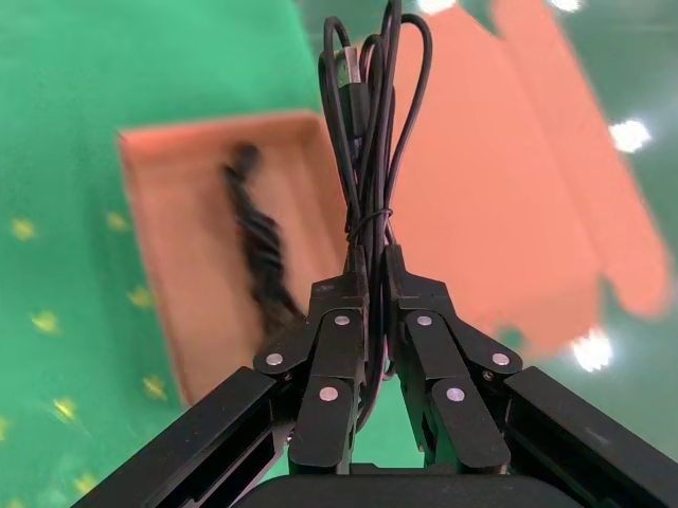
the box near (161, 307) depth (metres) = 0.38
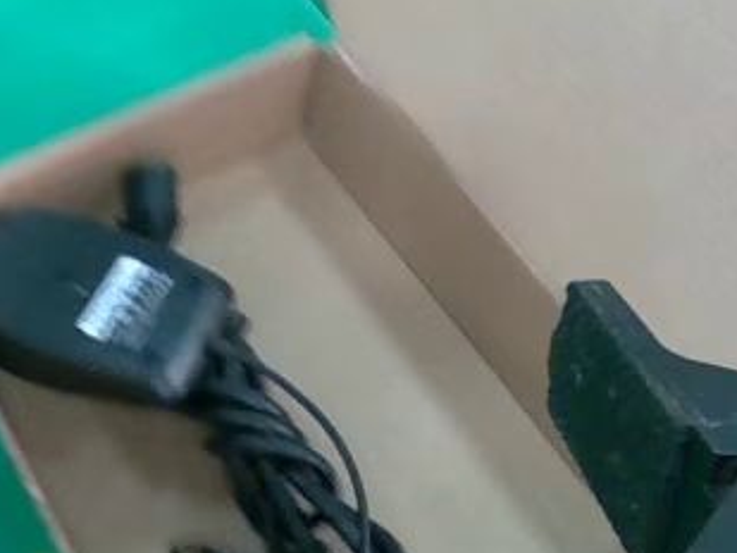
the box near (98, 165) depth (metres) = 0.39
